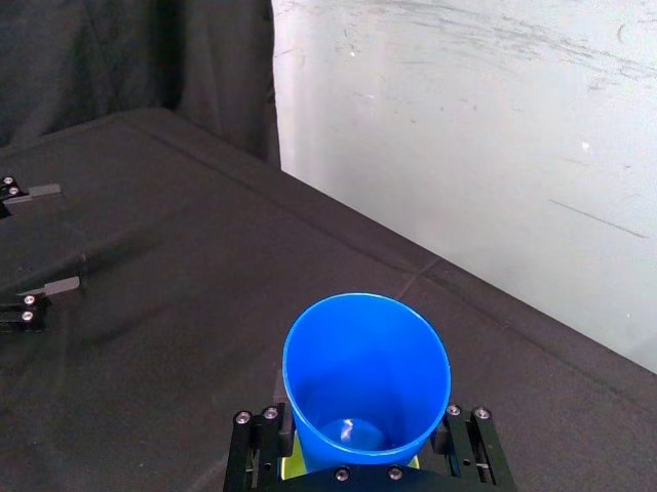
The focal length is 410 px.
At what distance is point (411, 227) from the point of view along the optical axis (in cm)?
79.0

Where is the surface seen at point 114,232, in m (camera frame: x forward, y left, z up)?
(0.445, 0.241, 0.023)

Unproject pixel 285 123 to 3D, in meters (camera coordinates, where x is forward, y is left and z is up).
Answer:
(0.922, 0.106, 0.295)

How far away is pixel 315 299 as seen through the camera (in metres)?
0.37

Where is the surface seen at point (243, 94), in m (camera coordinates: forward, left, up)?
(0.730, 0.160, 0.286)

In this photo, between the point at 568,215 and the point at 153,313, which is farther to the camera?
the point at 568,215

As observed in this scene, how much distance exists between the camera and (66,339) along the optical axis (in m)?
0.34

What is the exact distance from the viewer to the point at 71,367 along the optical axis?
0.32 meters

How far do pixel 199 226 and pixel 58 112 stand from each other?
14.36 inches

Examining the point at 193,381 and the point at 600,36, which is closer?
the point at 193,381

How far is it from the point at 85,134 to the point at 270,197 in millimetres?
350

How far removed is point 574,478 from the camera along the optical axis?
0.26 meters

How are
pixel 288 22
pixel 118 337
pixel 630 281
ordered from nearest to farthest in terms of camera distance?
1. pixel 118 337
2. pixel 630 281
3. pixel 288 22

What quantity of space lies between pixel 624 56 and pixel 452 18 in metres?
0.22

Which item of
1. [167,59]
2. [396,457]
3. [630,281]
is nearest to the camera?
[396,457]

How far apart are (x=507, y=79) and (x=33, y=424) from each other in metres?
0.62

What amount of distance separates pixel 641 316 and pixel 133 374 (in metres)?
0.63

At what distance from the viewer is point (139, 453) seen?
269 mm

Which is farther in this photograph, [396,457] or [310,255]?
[310,255]

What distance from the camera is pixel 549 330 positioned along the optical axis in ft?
1.12

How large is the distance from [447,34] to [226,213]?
15.64 inches

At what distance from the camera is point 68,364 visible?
0.32 m

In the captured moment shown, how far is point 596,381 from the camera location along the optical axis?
12.06 inches
